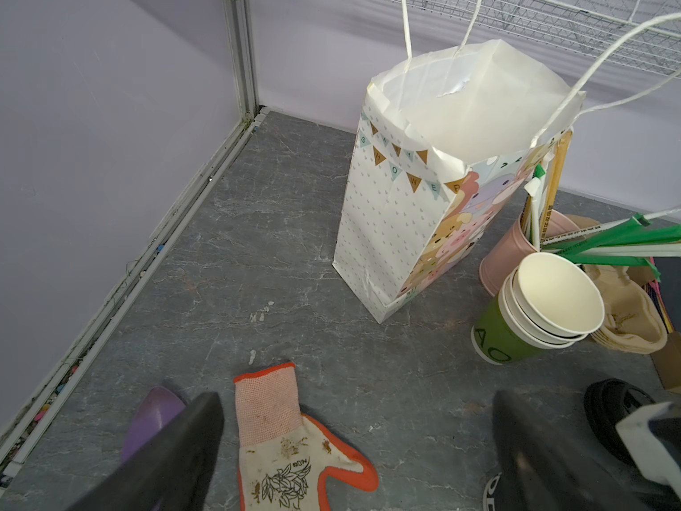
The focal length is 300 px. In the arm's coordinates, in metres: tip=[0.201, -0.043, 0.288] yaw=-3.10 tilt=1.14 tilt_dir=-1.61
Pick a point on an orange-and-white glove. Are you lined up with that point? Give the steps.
Orange-and-white glove: at (290, 452)
Spot straight below the gripper: (305, 464)
Error right in the image ≈ -0.017 m
Error up in the image ≈ 0.009 m
Image right, in the arm's axes = (cos(yaw), sin(yaw)) = (cos(-3.10), sin(-3.10)) = (-0.999, -0.042)
Image up, in the arm's axes = (-sin(yaw), cos(yaw)) = (0.042, -0.999)
Move = error right × image right + error up × image up = -0.017 × (-0.999, -0.042) + 0.009 × (0.042, -0.999) = (0.017, -0.008) m
Target = tip + move = (0.201, -0.043) + (0.017, -0.008) = (0.218, -0.051) m
Length of the move = √(0.017² + (-0.008)²) = 0.019 m
Lined up (within 0.02 m)? 0.019 < 0.02, so yes
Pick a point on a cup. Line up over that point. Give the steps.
Cup: at (512, 248)
Spot straight below the gripper: (305, 464)
Error right in the image ≈ 0.257 m
Error up in the image ≈ 0.225 m
Image right, in the arm's axes = (cos(yaw), sin(yaw)) = (cos(-3.10), sin(-3.10)) = (-0.999, -0.042)
Image up, in the arm's axes = (-sin(yaw), cos(yaw)) = (0.042, -0.999)
Move = error right × image right + error up × image up = 0.257 × (-0.999, -0.042) + 0.225 × (0.042, -0.999) = (-0.247, -0.236) m
Target = tip + move = (0.201, -0.043) + (-0.247, -0.236) = (-0.046, -0.279) m
Length of the move = √((-0.247)² + (-0.236)²) = 0.342 m
Lined up already (within 0.02 m)? 0.342 ≥ 0.02, so no
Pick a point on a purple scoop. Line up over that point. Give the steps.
Purple scoop: at (160, 406)
Spot straight below the gripper: (305, 464)
Error right in the image ≈ -0.156 m
Error up in the image ≈ 0.046 m
Image right, in the arm's axes = (cos(yaw), sin(yaw)) = (cos(-3.10), sin(-3.10)) = (-0.999, -0.042)
Image up, in the arm's axes = (-sin(yaw), cos(yaw)) = (0.042, -0.999)
Move = error right × image right + error up × image up = -0.156 × (-0.999, -0.042) + 0.046 × (0.042, -0.999) = (0.158, -0.039) m
Target = tip + move = (0.201, -0.043) + (0.158, -0.039) = (0.359, -0.082) m
Length of the move = √(0.158² + (-0.039)²) = 0.163 m
Lined up already (within 0.02 m)? 0.163 ≥ 0.02, so no
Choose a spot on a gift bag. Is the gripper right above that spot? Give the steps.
Gift bag: at (468, 111)
Spot straight below the gripper: (305, 464)
Error right in the image ≈ 0.175 m
Error up in the image ≈ 0.354 m
Image right, in the arm's axes = (cos(yaw), sin(yaw)) = (cos(-3.10), sin(-3.10)) = (-0.999, -0.042)
Image up, in the arm's axes = (-sin(yaw), cos(yaw)) = (0.042, -0.999)
Move = error right × image right + error up × image up = 0.175 × (-0.999, -0.042) + 0.354 × (0.042, -0.999) = (-0.160, -0.361) m
Target = tip + move = (0.201, -0.043) + (-0.160, -0.361) = (0.041, -0.404) m
Length of the move = √((-0.160)² + (-0.361)²) = 0.395 m
Lined up (within 0.02 m)? 0.395 ≥ 0.02, so no
